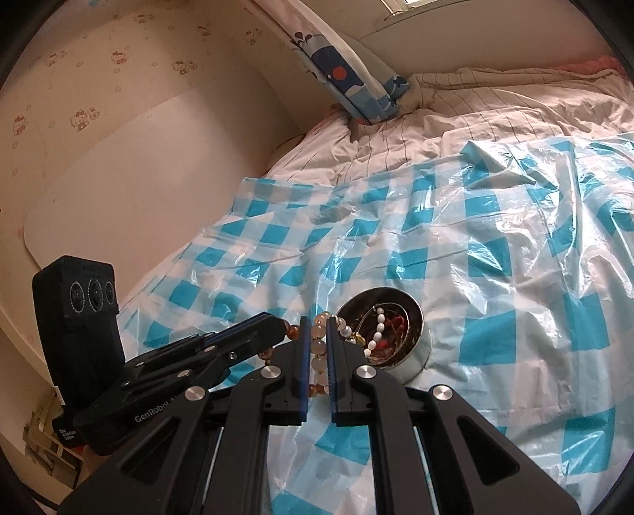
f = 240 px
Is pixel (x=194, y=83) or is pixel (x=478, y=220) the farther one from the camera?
Pixel (x=194, y=83)
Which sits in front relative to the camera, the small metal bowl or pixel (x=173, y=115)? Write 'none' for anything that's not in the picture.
The small metal bowl
